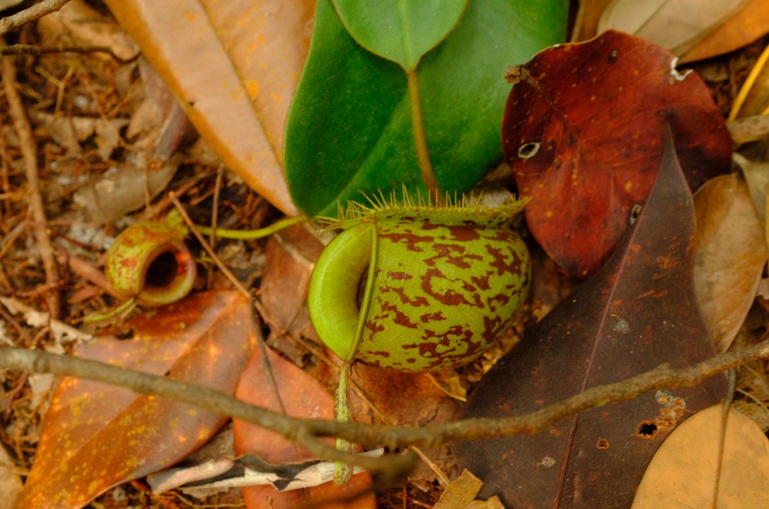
The red-brown fallen leaf at (601, 138) — depth? Tell me briefly.
Somewhere near 8.7 inches.
The dry brown leaf at (466, 495) — depth? Tell me briefly.
Somewhere near 8.2 inches.
The decaying leaf fragment at (601, 355) — depth? Tell me briefly.
Somewhere near 8.2 inches.
